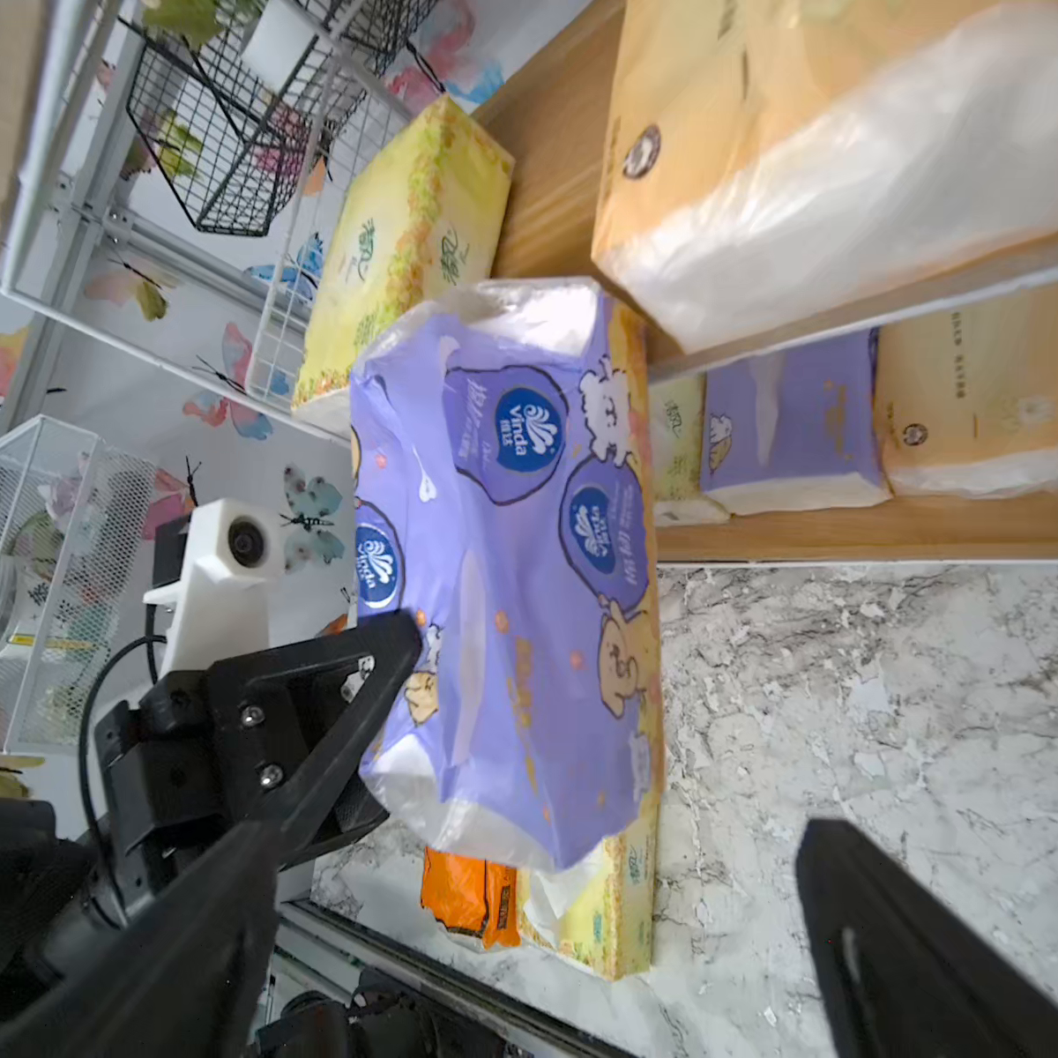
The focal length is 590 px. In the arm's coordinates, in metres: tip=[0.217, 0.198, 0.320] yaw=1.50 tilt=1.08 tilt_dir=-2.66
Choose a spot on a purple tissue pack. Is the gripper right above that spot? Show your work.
Purple tissue pack: pixel (509, 568)
Where the gripper would land: (957, 815)
Offset right in the image ≈ -0.034 m
Offset up in the image ≈ 0.061 m
Image right, in the arm's axes = (cos(yaw), sin(yaw)) = (cos(1.50), sin(1.50)) = (0.071, 0.997)
Image up, in the arm's axes = (-sin(yaw), cos(yaw)) = (-0.997, 0.071)
Move = offset right × image right + offset up × image up = -0.034 × (0.071, 0.997) + 0.061 × (-0.997, 0.071) = (-0.063, -0.030) m
Target = tip + move = (0.217, 0.198) + (-0.063, -0.030) = (0.154, 0.168) m
Distance to move = √((-0.063)² + (-0.030)²) = 0.070 m
Lined up (within 0.02 m)? 0.070 ≥ 0.02, so no
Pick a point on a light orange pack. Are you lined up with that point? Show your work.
Light orange pack: pixel (992, 412)
Where the gripper would land: (957, 815)
Offset right in the image ≈ 0.063 m
Offset up in the image ≈ 0.169 m
Image right, in the arm's axes = (cos(yaw), sin(yaw)) = (cos(1.50), sin(1.50)) = (0.071, 0.997)
Image up, in the arm's axes = (-sin(yaw), cos(yaw)) = (-0.997, 0.071)
Move = offset right × image right + offset up × image up = 0.063 × (0.071, 0.997) + 0.169 × (-0.997, 0.071) = (-0.164, 0.075) m
Target = tip + move = (0.217, 0.198) + (-0.164, 0.075) = (0.053, 0.273) m
Distance to move = √((-0.164)² + 0.075²) = 0.180 m
Lined up (within 0.02 m)? 0.180 ≥ 0.02, so no
